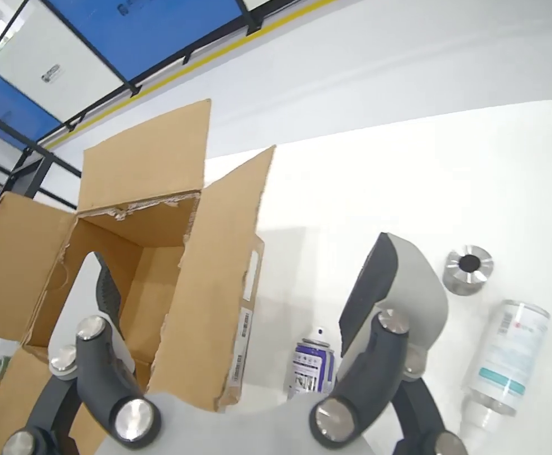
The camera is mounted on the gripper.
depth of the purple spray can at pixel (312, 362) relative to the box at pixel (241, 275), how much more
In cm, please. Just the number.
11.8
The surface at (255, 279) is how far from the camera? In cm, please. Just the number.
41.7
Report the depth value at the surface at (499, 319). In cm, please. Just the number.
26.0
